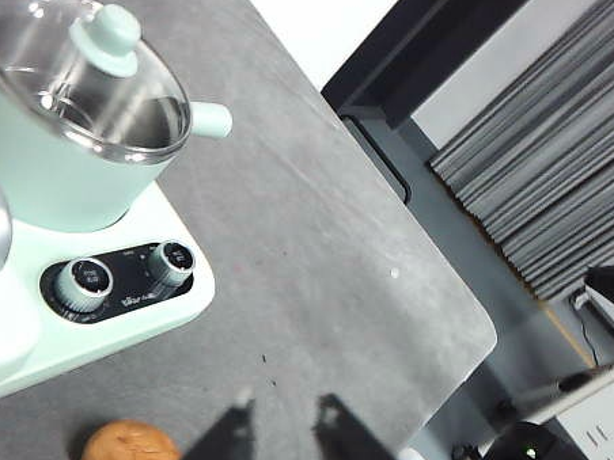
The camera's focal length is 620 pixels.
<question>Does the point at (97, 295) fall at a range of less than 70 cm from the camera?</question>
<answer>yep</answer>
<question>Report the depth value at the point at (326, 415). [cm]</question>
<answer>I'd say 57.7 cm.</answer>
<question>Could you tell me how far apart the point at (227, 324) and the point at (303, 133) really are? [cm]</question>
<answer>It's about 44.9 cm.</answer>
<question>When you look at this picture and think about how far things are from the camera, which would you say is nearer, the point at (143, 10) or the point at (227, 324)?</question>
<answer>It looks like the point at (227, 324) is nearer.</answer>
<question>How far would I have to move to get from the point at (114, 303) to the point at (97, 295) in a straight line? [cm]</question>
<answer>approx 3.1 cm</answer>
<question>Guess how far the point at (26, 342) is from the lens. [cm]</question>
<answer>About 33.4 cm from the camera.</answer>
